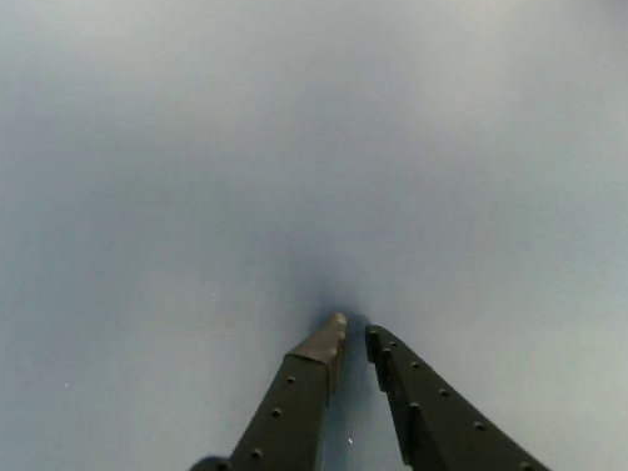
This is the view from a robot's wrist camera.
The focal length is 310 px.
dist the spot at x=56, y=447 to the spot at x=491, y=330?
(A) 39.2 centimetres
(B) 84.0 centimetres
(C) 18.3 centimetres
C
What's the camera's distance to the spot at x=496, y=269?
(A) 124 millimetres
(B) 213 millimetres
A
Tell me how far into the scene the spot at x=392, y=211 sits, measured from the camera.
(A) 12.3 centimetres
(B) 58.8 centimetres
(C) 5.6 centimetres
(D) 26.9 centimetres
A
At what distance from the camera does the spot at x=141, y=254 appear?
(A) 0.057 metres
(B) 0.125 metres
B
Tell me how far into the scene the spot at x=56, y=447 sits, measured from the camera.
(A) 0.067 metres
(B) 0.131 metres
B
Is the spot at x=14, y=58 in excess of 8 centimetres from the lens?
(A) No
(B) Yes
B
